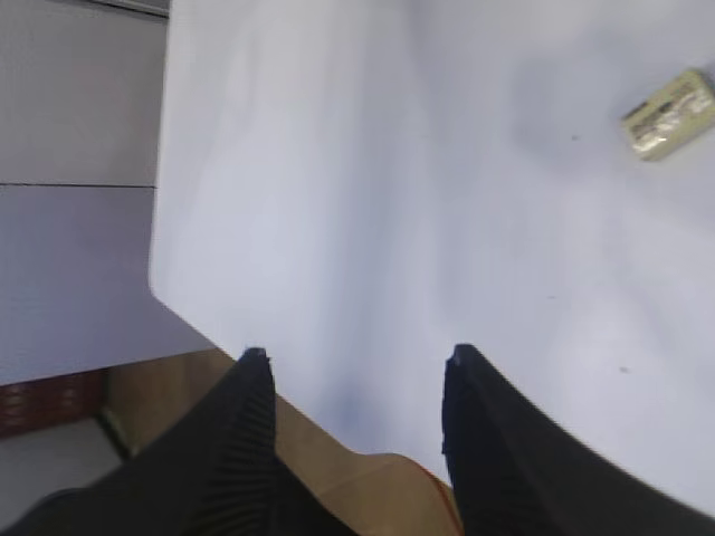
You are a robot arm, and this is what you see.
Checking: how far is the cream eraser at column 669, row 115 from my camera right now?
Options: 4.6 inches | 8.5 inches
8.5 inches

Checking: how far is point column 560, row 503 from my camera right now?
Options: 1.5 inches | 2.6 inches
2.6 inches

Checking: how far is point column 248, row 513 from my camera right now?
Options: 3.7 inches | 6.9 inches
3.7 inches

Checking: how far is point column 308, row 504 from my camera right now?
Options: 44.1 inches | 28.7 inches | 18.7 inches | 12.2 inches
18.7 inches

